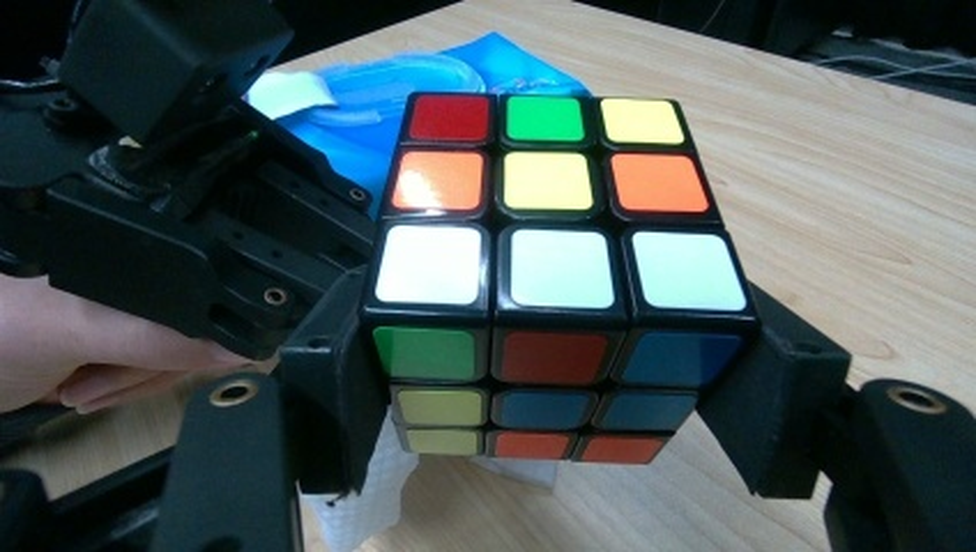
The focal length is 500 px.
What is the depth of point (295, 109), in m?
0.243
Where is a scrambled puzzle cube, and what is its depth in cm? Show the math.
Position in the image: (560, 313)
Endpoints: (370, 272), (747, 284)
Size in pixels = sqrt((747 - 370)**2 + (284 - 272)**2) = 377 px
Actual size ~ 5.6 cm
Depth = focal length * actual size / size in pixels = 500 * 5.6 / 377 = 7.4 cm
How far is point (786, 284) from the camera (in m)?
0.241
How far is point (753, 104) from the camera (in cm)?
36.5
